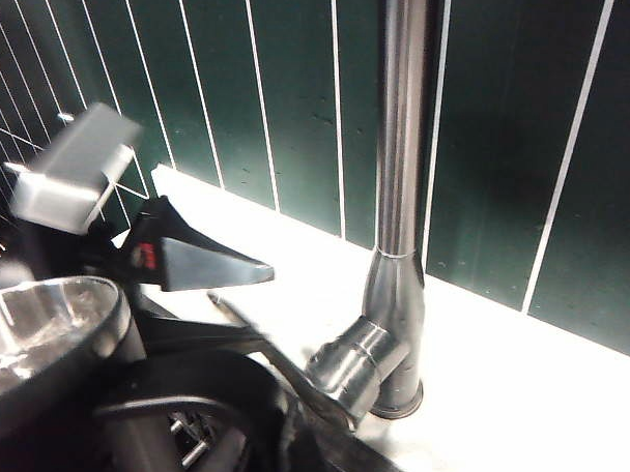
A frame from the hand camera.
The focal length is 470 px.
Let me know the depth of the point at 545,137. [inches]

~10.1 inches.

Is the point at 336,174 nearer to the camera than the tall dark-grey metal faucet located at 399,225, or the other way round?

The tall dark-grey metal faucet located at 399,225.

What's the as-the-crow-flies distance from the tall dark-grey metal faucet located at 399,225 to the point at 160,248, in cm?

~14.6 centimeters.

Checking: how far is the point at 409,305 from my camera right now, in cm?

~27.5 centimeters.

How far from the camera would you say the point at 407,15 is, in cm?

~18.0 centimeters.

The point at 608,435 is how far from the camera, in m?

~0.314 meters.

